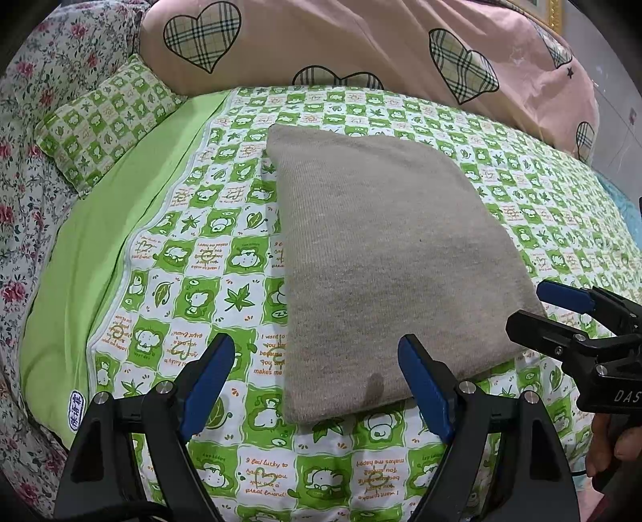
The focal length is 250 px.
### please estimate depth for the folded beige knitted garment located at (385,261)
Use mm. Roughly is fine. Leave out the unit.
163

### Can you see a green-and-white checked cartoon bedsheet? Write 1 for yes and 0 for no.
1

